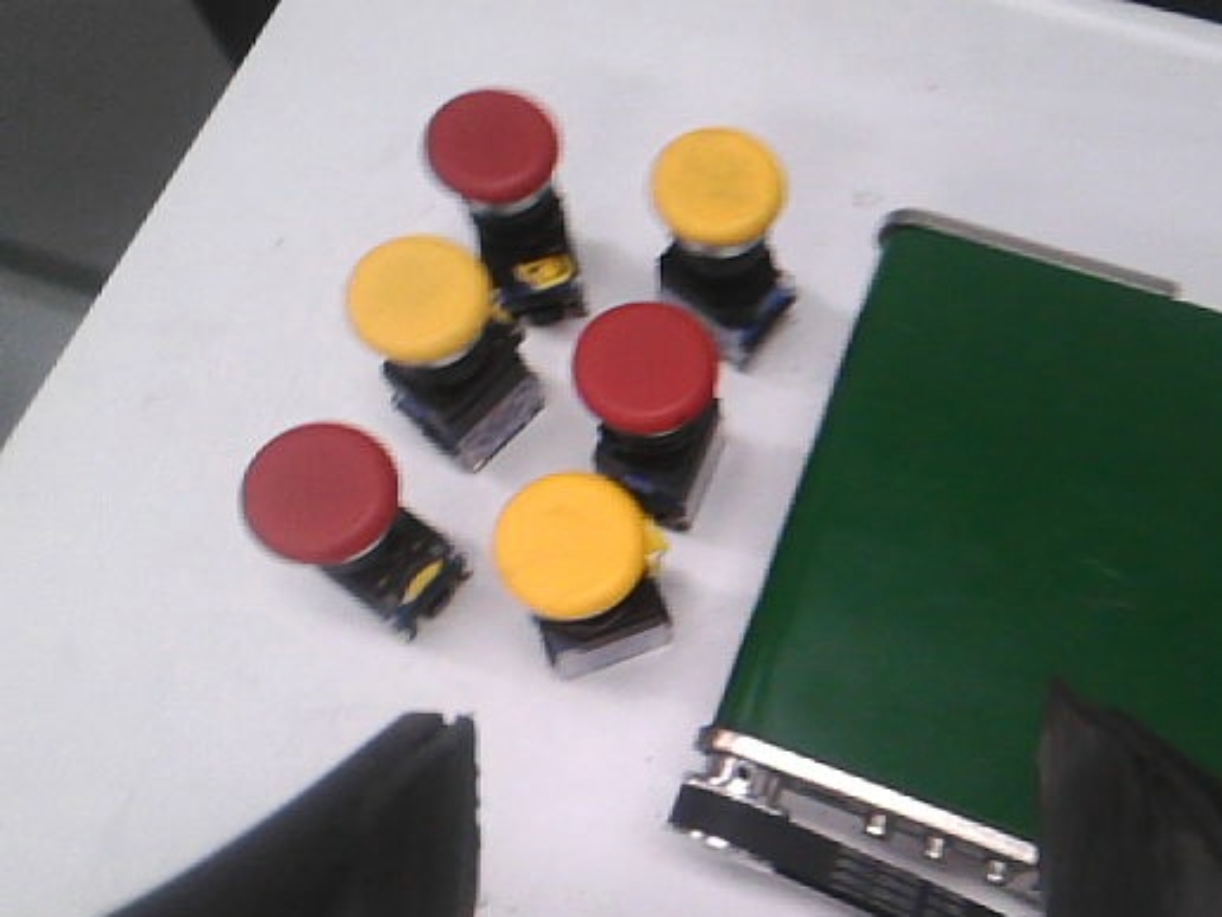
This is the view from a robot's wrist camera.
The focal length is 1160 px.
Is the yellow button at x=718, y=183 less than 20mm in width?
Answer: No
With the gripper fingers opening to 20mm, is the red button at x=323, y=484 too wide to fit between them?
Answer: Yes
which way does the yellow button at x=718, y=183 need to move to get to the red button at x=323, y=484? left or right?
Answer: Left
